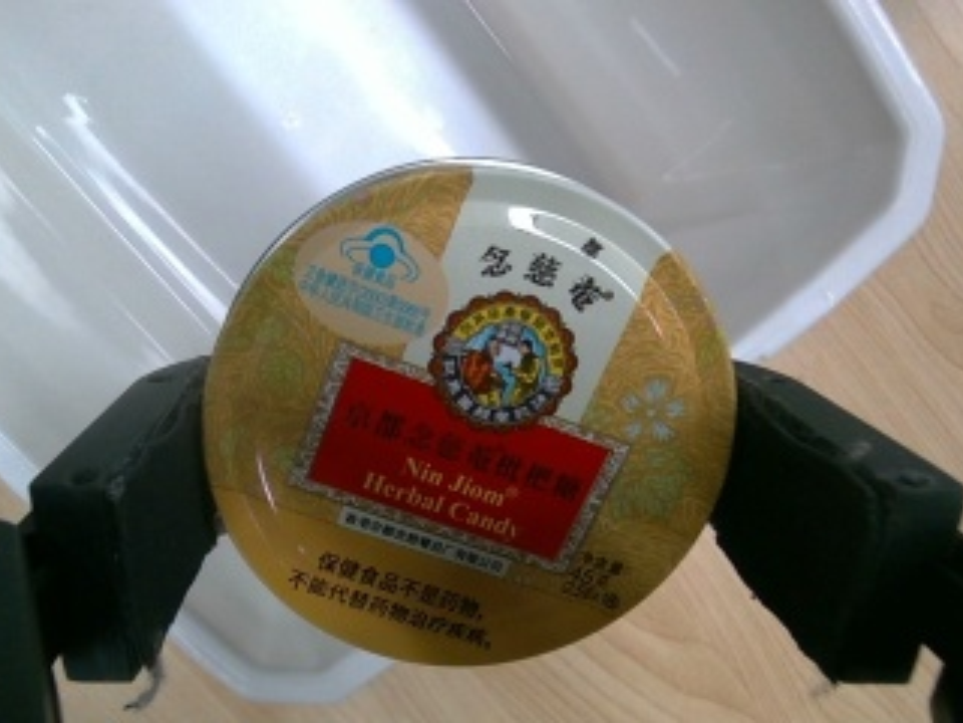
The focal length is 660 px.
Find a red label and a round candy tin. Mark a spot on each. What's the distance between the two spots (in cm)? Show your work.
Red label: at (501, 486), depth ≈ 7.5 cm
Round candy tin: at (470, 408), depth ≈ 7.3 cm
Gap across the image ≈ 1.0 cm
Depth gap = 7.5 - 7.3 = 0.2 cm
Straight-line distance = sqrt(gap across the image^2 + depth gap^2) = sqrt(1.0^2 + 0.2^2) = 1.0 cm
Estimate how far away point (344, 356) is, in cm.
7.1
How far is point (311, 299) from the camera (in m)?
0.069
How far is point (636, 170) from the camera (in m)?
0.238
